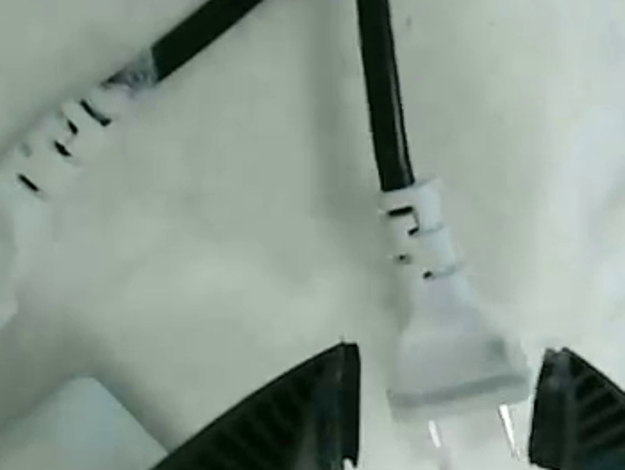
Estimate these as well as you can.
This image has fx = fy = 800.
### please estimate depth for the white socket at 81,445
About 13.1 centimeters.

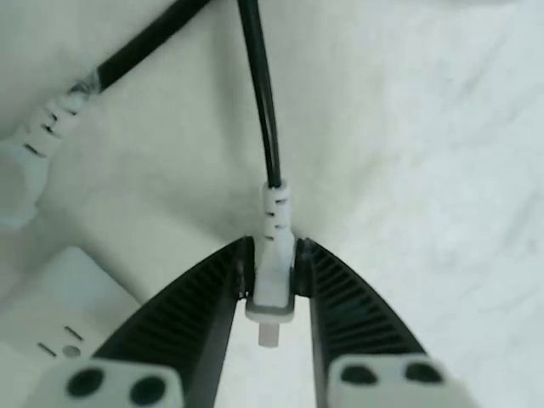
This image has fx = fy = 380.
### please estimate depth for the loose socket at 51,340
About 11.4 centimeters.

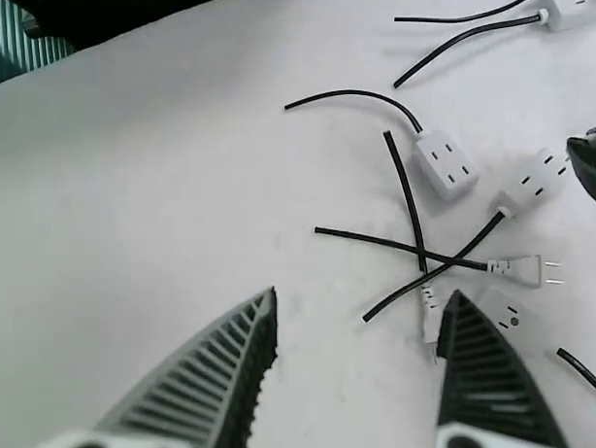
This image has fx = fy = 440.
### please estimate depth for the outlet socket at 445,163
About 32.3 centimeters.

